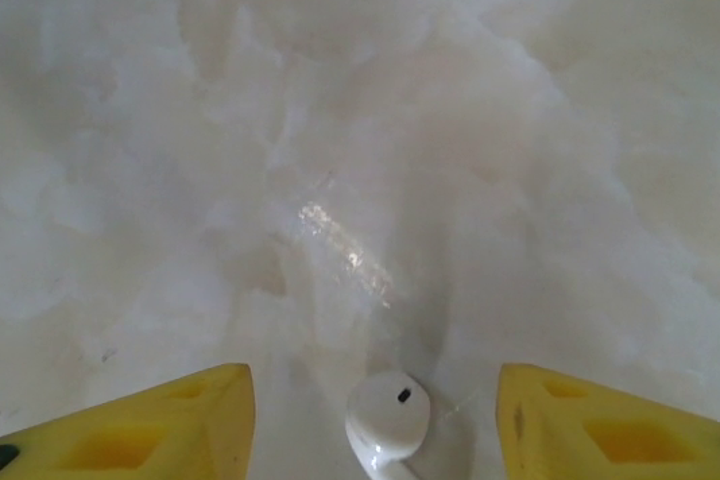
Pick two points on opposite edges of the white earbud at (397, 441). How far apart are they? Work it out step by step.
Real size ~ 1.4 cm
Endpoints: (352, 448), (424, 438)
Apparent size = sqrt((424 - 352)**2 + (448 - 438)**2) = 73 px
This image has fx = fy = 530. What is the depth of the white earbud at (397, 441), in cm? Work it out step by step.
Depth = focal length * real size / apparent size = 530 * 1.4 / 73 = 10.2 cm
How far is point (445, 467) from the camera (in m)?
0.103
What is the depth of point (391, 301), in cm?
11.2
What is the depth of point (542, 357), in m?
0.105
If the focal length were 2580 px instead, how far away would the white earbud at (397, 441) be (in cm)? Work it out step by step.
Depth = focal length * real size / apparent size = 2580 * 1.4 / 73 = 49.5 cm
